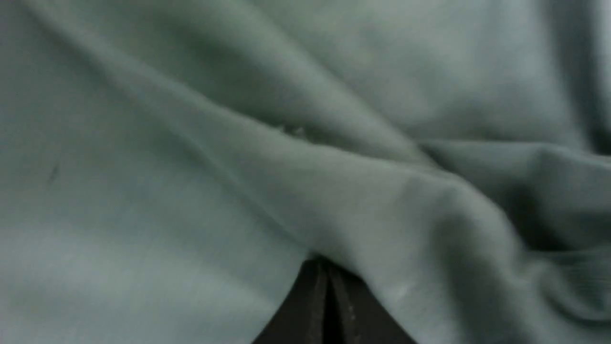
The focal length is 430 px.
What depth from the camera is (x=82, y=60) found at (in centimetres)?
12.1

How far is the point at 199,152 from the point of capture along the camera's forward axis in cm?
12.6

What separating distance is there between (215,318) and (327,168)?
5.6 cm

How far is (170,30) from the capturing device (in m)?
0.119

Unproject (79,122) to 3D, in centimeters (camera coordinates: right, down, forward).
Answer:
(-6.7, -1.6, 12.4)

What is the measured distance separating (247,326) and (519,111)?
10.1cm

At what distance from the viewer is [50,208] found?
0.125 metres

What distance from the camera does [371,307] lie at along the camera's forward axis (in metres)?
0.088

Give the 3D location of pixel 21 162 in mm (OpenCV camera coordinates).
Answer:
(-83, -5, 122)

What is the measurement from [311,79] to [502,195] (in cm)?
6.5

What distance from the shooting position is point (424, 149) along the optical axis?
0.127 metres

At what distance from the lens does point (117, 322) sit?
0.129m

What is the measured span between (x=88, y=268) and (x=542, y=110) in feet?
0.461

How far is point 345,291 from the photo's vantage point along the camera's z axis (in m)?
0.096

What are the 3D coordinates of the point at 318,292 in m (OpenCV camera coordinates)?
(0.001, 0.025, 0.095)

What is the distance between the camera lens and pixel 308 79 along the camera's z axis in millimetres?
120

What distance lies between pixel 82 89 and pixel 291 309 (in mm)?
87

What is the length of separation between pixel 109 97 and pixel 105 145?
0.014 metres
